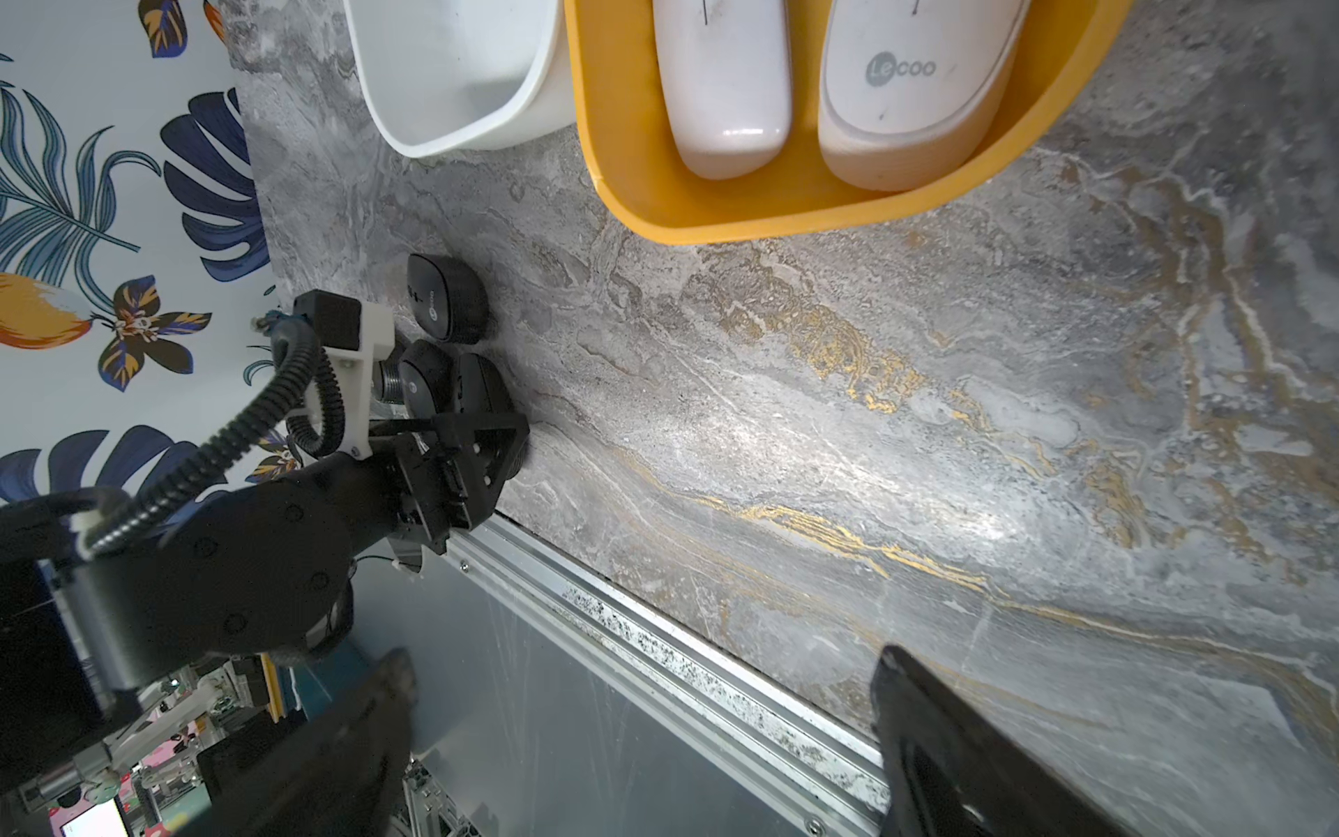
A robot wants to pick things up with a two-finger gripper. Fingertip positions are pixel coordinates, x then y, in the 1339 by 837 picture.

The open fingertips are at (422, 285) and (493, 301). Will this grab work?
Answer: Yes

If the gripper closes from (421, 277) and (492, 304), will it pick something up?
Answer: Yes

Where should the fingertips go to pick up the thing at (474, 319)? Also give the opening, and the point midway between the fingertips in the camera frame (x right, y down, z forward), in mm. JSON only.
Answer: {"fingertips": [[443, 238], [464, 353]], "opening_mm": 81, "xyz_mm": [-151, -81, 360]}

